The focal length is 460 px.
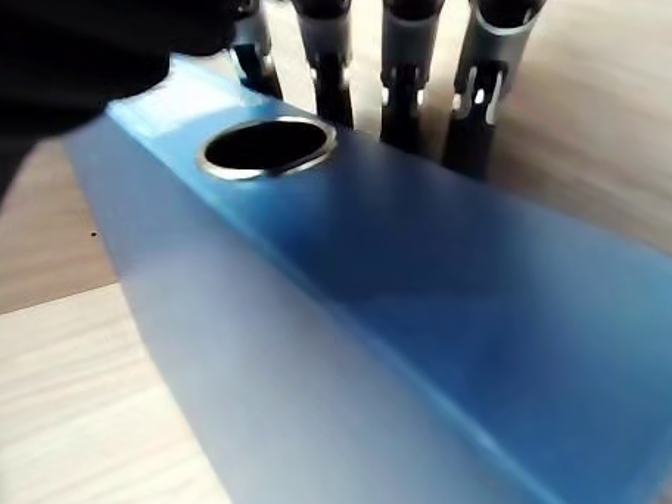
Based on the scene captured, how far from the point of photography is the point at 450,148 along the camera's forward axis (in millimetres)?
150

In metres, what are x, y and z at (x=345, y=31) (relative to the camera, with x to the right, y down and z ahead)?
(0.003, -0.066, 0.139)

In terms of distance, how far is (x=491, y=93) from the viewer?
13.6cm

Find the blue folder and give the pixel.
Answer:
(454,314)

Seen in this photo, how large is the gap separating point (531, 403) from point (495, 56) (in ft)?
0.292

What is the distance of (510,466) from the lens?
3.18 inches

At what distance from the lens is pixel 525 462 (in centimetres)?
8.1

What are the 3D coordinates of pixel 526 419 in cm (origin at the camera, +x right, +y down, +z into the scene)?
(3.4, 3.0, 8.7)

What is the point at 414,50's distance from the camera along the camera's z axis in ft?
0.459

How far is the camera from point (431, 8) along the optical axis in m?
0.128

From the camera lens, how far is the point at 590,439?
8.4 centimetres

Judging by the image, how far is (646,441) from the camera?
3.29 inches
